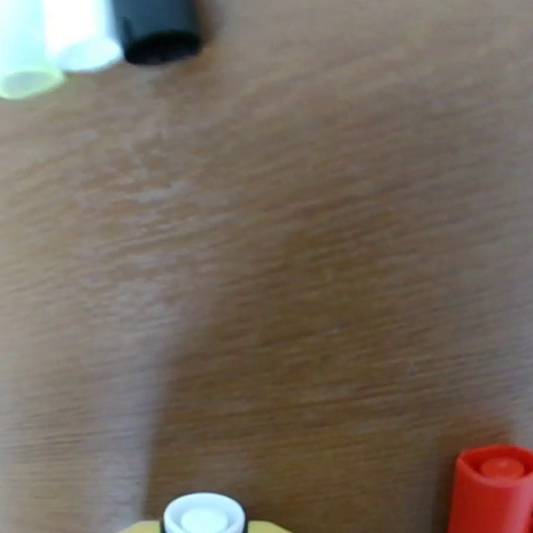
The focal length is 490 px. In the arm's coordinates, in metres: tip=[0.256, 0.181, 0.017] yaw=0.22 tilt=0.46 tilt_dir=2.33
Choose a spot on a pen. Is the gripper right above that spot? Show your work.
Pen: pixel (203, 524)
Spot straight below the gripper: (228, 532)
Gap right in the picture ≈ -0.001 m
Gap up in the picture ≈ 0.009 m
Picture right, in the arm's axes = (cos(yaw), sin(yaw)) = (cos(0.22), sin(0.22)) = (0.976, 0.218)
Picture up, in the arm's axes = (-sin(yaw), cos(yaw)) = (-0.218, 0.976)
Move = gap right × picture right + gap up × picture up = -0.001 × (0.976, 0.218) + 0.009 × (-0.218, 0.976) = (-0.003, 0.009) m
Target = tip + move = (0.256, 0.181) + (-0.003, 0.009) = (0.253, 0.190) m
Distance to move = √((-0.003)² + 0.009²) = 0.009 m
Lined up (within 0.02 m)? 0.009 < 0.02, so yes
